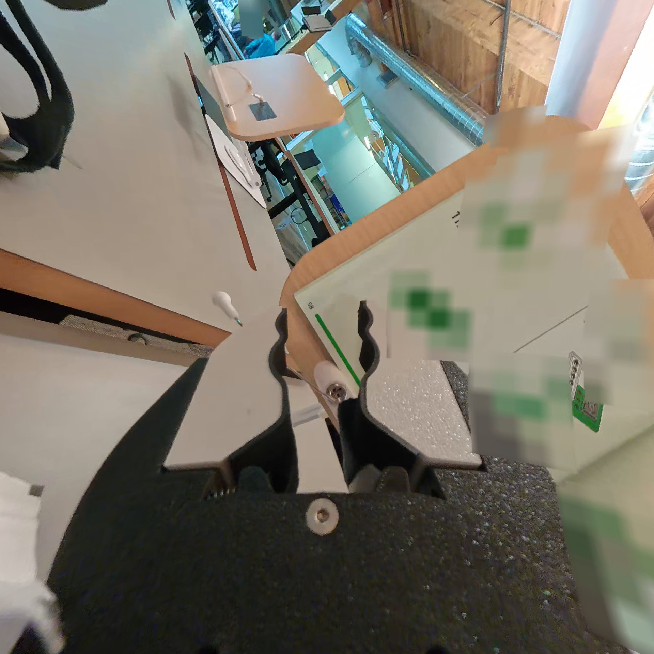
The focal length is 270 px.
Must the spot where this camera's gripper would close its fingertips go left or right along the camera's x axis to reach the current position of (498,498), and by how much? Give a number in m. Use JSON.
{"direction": "right", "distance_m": 0.037}

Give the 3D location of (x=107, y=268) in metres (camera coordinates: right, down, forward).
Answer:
(-0.164, -0.044, 0.205)

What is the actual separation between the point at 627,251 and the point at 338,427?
0.689 feet

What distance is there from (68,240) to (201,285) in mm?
118

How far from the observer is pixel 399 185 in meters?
4.999

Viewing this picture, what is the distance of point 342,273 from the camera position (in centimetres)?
16.0

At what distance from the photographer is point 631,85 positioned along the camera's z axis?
1.789 meters

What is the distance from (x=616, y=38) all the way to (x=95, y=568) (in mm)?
2968

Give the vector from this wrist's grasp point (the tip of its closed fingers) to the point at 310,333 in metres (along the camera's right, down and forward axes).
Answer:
(-0.009, 0.013, 0.021)

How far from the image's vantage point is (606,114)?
6.652ft

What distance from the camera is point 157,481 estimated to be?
0.193 feet

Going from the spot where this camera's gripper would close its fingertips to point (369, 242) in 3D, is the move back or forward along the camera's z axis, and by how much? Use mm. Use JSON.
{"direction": "forward", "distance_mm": 20}

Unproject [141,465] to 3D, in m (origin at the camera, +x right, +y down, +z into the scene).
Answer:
(-0.042, 0.031, 0.062)

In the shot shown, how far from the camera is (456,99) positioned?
11.230ft

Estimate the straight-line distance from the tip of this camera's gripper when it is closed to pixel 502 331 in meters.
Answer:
0.111

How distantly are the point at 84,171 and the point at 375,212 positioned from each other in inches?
10.04

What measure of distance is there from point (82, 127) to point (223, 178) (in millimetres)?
315

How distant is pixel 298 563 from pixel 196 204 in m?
0.446

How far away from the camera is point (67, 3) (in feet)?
0.466

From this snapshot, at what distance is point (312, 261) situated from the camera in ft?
0.540

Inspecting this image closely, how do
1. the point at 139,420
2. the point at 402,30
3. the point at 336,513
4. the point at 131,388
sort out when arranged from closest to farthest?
the point at 336,513 → the point at 139,420 → the point at 131,388 → the point at 402,30

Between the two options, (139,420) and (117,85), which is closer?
(139,420)

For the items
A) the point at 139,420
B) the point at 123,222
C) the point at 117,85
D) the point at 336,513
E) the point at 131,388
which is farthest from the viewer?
the point at 117,85

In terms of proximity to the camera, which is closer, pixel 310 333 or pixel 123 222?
pixel 310 333

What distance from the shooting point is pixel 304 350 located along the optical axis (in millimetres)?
165

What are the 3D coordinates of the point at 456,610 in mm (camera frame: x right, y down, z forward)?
(19, 41, 40)
